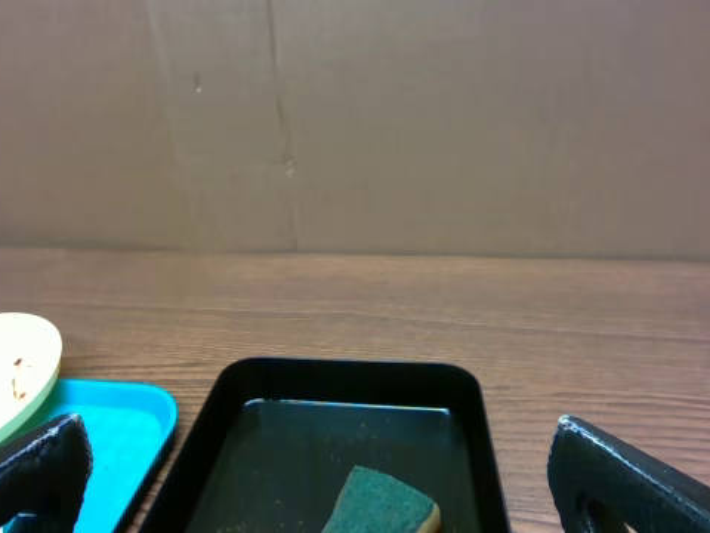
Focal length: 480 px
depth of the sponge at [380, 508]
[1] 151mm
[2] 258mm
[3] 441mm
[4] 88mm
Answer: [2] 258mm
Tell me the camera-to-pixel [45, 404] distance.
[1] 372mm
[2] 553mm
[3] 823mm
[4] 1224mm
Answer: [1] 372mm
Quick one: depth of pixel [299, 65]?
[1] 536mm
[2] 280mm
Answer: [1] 536mm
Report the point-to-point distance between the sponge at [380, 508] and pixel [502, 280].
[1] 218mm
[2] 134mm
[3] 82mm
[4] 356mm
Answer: [4] 356mm
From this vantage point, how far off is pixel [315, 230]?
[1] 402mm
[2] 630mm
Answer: [2] 630mm
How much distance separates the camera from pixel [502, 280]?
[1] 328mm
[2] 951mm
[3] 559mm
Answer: [3] 559mm
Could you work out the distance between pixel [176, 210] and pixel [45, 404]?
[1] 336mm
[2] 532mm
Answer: [1] 336mm
